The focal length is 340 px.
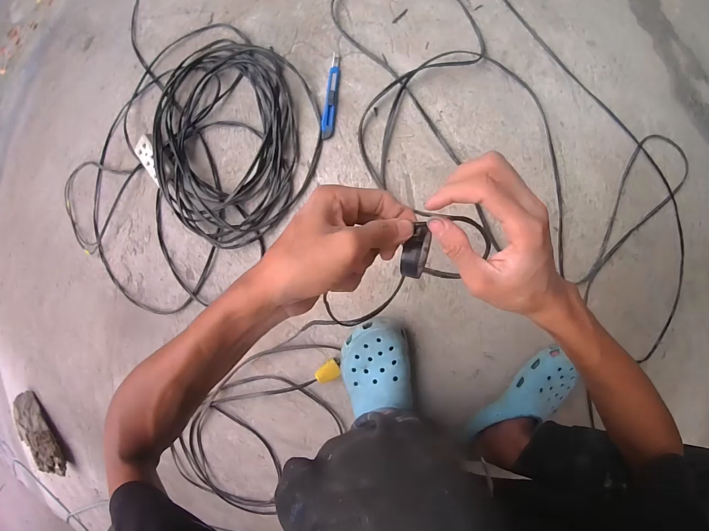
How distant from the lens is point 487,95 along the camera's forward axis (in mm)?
481

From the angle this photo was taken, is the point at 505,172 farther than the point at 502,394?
No

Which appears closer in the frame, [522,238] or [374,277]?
[522,238]

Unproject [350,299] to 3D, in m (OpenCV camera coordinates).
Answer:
(-0.007, 0.056, 0.557)

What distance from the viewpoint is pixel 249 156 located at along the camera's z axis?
53.1 cm

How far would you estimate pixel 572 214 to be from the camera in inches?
19.57

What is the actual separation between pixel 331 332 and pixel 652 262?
0.645m

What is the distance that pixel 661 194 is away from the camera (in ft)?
1.499

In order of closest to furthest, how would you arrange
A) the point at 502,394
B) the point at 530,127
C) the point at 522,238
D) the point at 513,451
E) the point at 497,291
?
the point at 522,238
the point at 497,291
the point at 513,451
the point at 530,127
the point at 502,394

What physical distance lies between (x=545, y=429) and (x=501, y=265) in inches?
14.60

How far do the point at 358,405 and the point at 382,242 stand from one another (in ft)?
1.235

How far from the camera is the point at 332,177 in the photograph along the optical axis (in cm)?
52.6

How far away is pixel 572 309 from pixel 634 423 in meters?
0.141

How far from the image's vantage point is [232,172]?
1.768 feet

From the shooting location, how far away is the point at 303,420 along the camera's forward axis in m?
0.594

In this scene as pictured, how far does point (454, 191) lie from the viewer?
0.217 m

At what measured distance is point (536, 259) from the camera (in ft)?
0.702

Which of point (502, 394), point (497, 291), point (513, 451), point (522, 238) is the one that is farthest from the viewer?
point (502, 394)

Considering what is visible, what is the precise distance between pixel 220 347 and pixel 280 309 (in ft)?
0.192

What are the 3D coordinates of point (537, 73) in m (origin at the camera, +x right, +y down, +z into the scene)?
(0.302, -0.346, 0.463)

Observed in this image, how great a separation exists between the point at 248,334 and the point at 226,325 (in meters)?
0.023

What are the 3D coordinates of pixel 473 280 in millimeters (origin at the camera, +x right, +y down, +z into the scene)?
(87, 11, 240)
